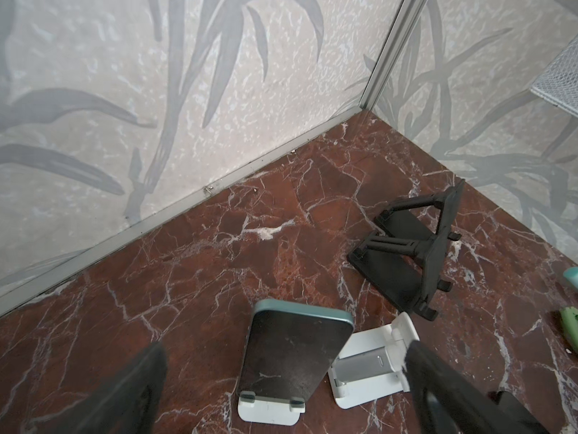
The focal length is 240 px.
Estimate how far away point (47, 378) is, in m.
0.24
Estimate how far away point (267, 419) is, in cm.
24.9
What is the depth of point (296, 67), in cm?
40.8
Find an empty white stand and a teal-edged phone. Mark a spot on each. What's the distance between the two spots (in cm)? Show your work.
Empty white stand: at (364, 371), depth ~ 25.0 cm
Teal-edged phone: at (290, 371), depth ~ 20.4 cm
Difference in the image plane ~ 8.2 cm
Depth difference = 25.0 - 20.4 = 4.6 cm
Distance = sqrt(difference in the image plane**2 + depth difference**2) = sqrt(8.2**2 + 4.6**2) = 9.4 cm
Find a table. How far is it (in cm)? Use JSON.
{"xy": [203, 263], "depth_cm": 33.1}
